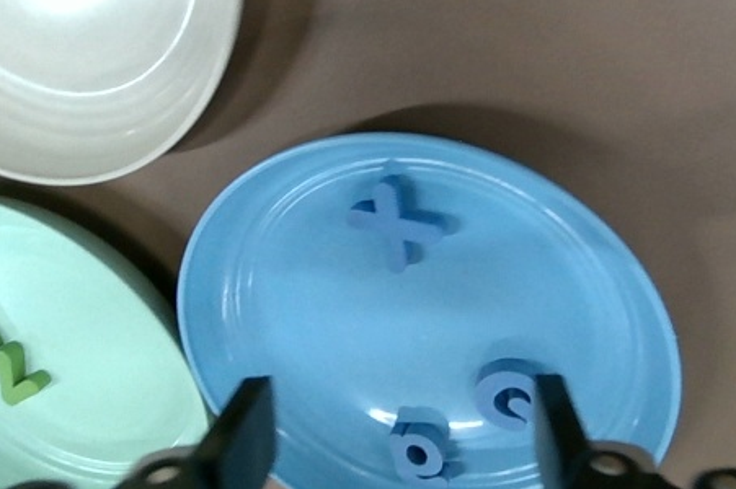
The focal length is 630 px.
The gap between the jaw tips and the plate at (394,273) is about 3.4 in.
